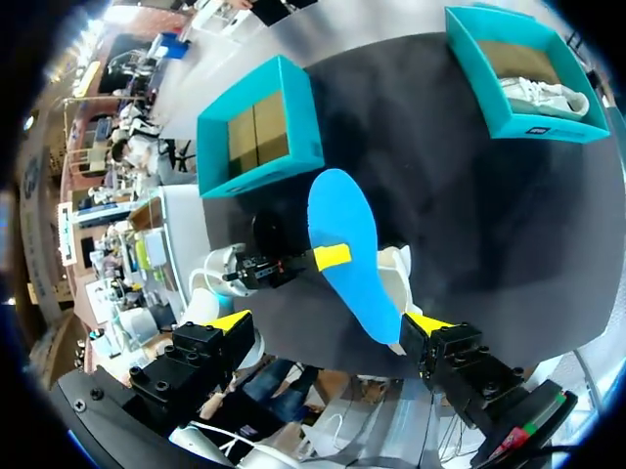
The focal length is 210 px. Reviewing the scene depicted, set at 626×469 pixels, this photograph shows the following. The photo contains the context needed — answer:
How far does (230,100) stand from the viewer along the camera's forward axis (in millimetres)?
471

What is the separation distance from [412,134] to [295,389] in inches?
57.27

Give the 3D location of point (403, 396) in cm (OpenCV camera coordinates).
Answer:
(33.1, 67.8, 65.9)

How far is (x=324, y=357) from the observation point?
2.025ft

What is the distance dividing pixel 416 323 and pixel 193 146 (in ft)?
9.23

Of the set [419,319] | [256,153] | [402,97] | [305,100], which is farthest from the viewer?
[256,153]

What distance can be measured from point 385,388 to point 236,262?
1.00 metres

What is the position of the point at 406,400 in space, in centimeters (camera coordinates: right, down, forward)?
(33.6, 67.9, 63.0)

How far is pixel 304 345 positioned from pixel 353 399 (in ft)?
3.00

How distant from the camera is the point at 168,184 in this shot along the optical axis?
5.262ft

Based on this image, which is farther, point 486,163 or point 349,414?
point 349,414

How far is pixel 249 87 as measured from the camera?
44.0 cm

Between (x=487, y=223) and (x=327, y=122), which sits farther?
(x=327, y=122)

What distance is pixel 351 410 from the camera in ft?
3.26

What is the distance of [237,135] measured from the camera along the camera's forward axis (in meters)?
0.60

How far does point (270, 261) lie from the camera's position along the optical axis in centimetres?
26.6

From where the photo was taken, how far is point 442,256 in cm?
40.9

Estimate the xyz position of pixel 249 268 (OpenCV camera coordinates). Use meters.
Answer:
(-0.115, 0.042, 0.290)

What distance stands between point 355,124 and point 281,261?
0.37 metres

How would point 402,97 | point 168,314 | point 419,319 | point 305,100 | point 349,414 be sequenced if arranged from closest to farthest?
point 419,319
point 402,97
point 305,100
point 349,414
point 168,314

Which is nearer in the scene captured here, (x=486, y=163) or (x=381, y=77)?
(x=486, y=163)

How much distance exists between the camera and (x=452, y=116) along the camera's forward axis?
1.087ft

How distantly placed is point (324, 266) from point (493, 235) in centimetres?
38.7
